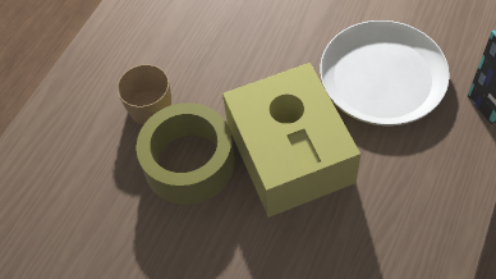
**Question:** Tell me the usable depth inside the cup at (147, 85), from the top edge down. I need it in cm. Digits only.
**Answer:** 4.6

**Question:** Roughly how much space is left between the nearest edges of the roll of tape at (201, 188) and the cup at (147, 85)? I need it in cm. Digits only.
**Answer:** 1.2

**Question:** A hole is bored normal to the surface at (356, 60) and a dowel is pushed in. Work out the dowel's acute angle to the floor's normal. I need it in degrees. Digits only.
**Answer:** 0

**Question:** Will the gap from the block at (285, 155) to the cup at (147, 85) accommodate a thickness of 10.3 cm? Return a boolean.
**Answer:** False

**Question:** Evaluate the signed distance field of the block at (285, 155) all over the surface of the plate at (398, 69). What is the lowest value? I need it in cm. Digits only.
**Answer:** 1.6

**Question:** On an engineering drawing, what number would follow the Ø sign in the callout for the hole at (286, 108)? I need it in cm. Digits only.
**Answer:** 3.9

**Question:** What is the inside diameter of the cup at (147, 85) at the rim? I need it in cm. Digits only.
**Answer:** 5.9

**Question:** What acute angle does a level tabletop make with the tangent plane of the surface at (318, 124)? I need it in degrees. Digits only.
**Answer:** 0

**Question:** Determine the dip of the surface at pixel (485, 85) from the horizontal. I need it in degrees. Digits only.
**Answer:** 90

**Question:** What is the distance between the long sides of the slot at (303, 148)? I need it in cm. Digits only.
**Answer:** 2.1

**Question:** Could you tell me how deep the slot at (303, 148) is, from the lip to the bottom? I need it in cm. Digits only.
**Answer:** 0.6

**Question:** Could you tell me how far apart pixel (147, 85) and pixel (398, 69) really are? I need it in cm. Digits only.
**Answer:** 31.6

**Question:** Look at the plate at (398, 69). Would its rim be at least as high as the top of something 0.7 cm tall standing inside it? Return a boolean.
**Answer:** True

